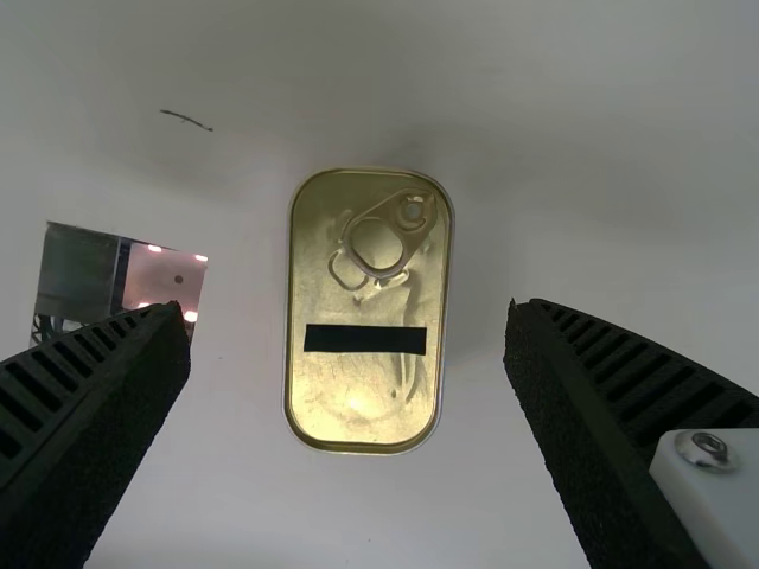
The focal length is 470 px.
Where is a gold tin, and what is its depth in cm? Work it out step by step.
Position in the image: (369, 390)
Opposite edges: (363, 453), (373, 170)
Size in the image = sqrt((373 - 363)^2 + (453 - 170)^2) = 283 px
Real size: about 9.9 cm
Distance from the camera = focal length * real size / size in the image = 470 * 9.9 / 283 = 16.4 cm
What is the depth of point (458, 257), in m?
0.209
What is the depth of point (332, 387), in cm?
16.2
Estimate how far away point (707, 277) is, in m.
0.214
